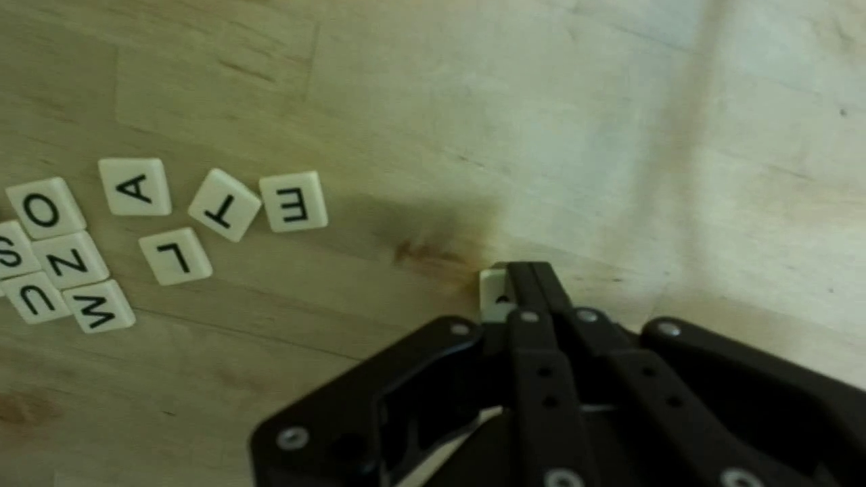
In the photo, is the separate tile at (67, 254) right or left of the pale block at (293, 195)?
left
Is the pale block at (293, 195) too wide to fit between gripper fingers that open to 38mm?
no
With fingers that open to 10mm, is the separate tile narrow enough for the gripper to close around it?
no
